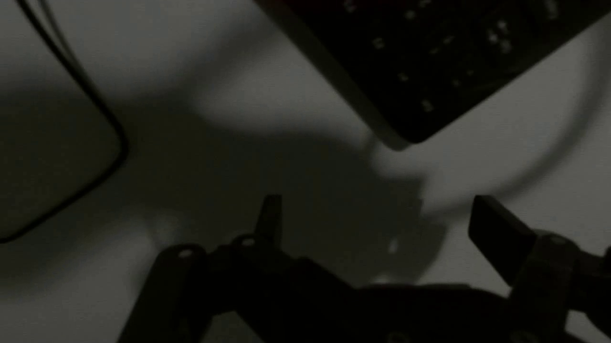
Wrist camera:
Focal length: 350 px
Which is nearest the camera out of the spot at (79, 126) and the keyboard at pixel (419, 72)?
The keyboard at pixel (419, 72)

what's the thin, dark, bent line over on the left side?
it looks like a black cable or wire.

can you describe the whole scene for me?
the scene is dark, with a pale surface covered in soft shadows. the corner of a dark keyboard pokes in at the top right and a thin black cable bends along the left. black gripper parts reach in from the bottom edge.

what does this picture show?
it's a very dim view of a pale surface with part of a dark keyboard, a thin black cable, and black gripper fingers at the bottom.

When you look at this photo, can you tell me which of the two, the spot at (584, 133) or the spot at (438, 213), is positioned farther away from the camera that took it?
The spot at (438, 213)

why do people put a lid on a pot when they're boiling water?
it traps the heat so the water boils faster.

So how far is the spot at (438, 213) from the spot at (2, 268), in millimetres?
330 mm

